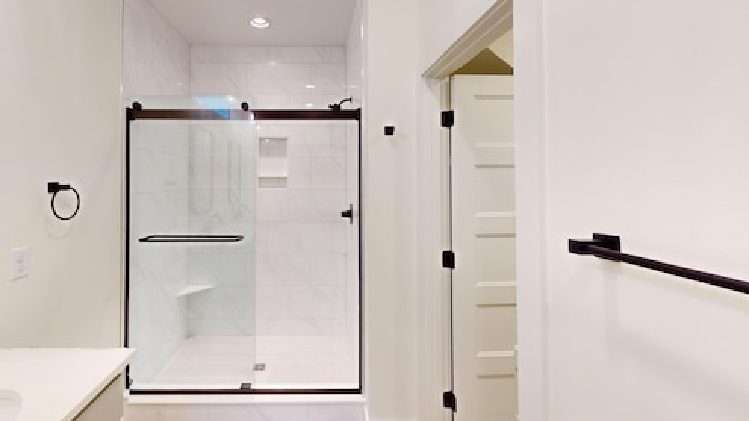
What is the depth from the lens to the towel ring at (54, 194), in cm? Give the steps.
Edges: (64, 183), (64, 221)
True size across the view ~ 16.5 cm
Size in the image = 221 - 183 = 38 px
Focal length ~ 410 px
Distance from the camera = focal length * true size / size in the image = 410 * 16.5 / 38 = 178.0 cm
